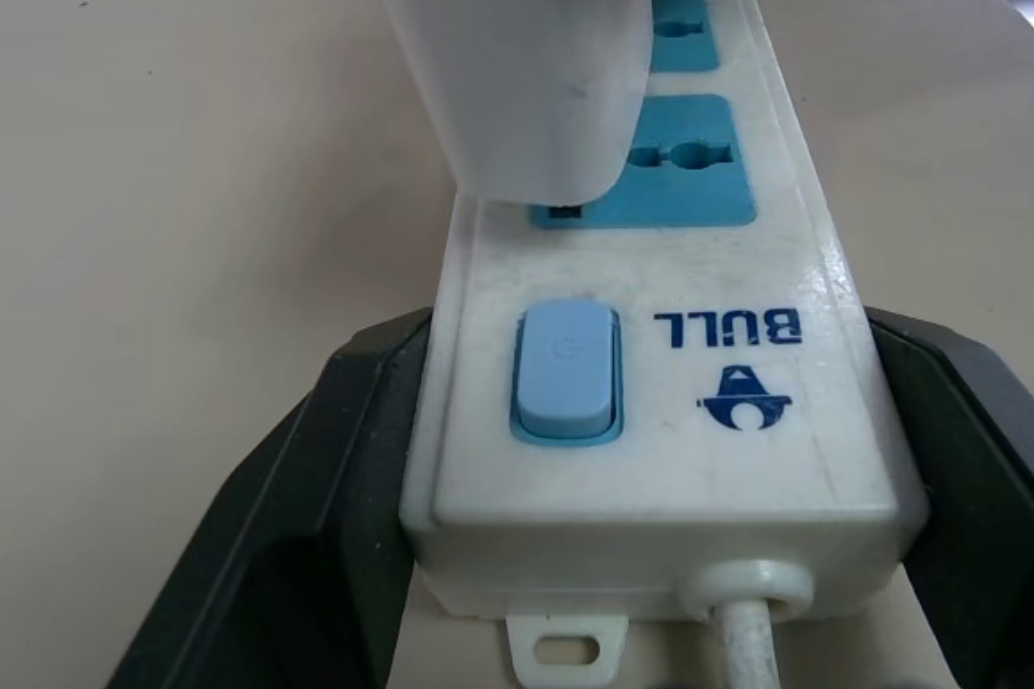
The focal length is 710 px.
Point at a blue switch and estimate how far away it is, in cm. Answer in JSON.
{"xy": [567, 372], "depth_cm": 8.2}
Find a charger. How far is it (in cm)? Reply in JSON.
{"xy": [508, 27], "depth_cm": 6.9}
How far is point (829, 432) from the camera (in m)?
0.078
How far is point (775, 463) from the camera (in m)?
0.076
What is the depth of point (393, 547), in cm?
7.3
